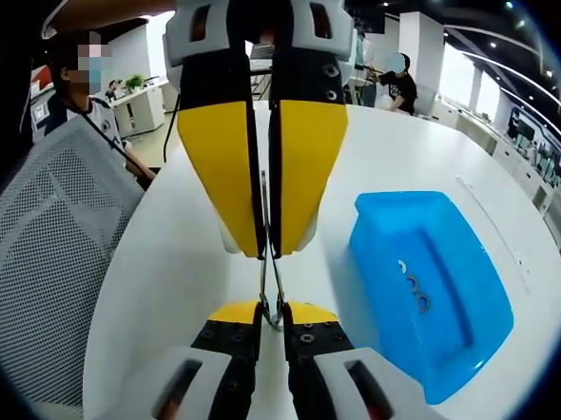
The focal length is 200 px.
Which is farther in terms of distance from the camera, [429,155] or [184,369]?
[429,155]

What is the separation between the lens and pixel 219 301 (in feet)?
0.46

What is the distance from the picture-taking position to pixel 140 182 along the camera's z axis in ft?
2.16

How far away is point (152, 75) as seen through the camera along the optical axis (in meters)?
3.03

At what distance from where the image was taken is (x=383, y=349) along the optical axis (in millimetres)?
107

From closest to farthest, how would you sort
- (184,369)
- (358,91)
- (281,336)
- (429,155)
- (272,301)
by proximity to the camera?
(184,369) < (281,336) < (272,301) < (429,155) < (358,91)

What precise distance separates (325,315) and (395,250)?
0.420ft

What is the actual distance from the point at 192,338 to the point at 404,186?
0.32 metres

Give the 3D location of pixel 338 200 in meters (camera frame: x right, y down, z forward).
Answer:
(0.068, -0.011, 0.232)

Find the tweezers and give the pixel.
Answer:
[279,279]

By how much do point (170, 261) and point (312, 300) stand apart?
5.18 inches

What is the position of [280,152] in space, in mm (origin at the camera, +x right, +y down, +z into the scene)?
(0, -15, 52)

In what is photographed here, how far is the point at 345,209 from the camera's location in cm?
22.1

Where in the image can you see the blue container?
(462, 359)

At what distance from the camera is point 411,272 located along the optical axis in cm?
15.5

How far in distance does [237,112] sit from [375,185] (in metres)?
0.25

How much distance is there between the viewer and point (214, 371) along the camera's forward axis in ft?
0.14

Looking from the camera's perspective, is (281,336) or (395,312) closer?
(395,312)

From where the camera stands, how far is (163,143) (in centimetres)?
216.6
